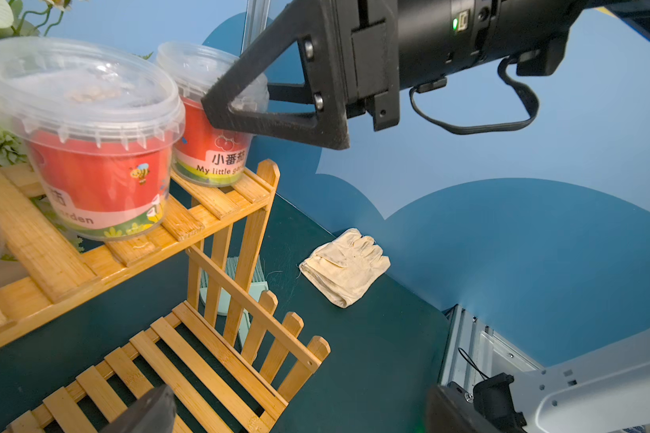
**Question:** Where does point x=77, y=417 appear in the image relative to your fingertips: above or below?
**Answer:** Below

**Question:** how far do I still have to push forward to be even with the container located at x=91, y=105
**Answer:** Approximately 5.3 centimeters

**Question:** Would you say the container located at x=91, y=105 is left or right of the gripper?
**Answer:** Left

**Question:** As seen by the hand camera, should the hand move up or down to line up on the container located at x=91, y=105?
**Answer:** Up

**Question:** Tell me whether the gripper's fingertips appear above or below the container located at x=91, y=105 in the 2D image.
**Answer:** Below

